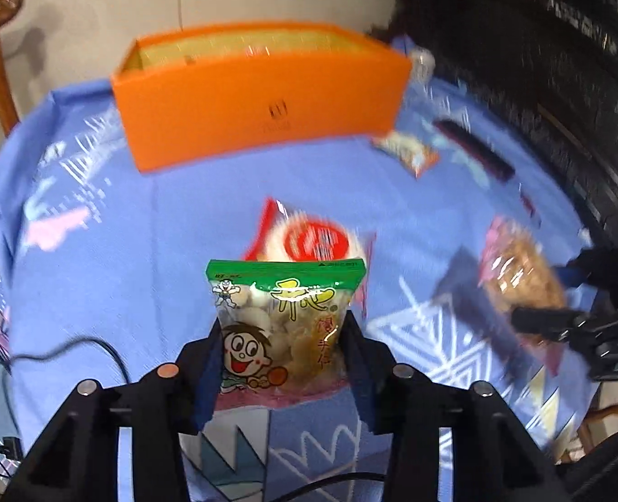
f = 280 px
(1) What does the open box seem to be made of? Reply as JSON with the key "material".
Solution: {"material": "cardboard"}
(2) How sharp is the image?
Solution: Somewhat soft and slightly blurry.
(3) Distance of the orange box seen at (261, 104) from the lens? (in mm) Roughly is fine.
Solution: 256 millimetres
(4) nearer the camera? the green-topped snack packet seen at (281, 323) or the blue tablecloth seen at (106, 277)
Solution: The green-topped snack packet
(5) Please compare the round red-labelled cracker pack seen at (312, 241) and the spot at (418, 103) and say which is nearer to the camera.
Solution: The round red-labelled cracker pack seen at (312, 241)
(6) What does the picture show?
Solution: A black gripper holds a small snack packet above a table with a patterned cloth, with other wrapped snacks and an open box nearby.
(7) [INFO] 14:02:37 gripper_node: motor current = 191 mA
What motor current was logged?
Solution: The logged motor current was 191 mA.
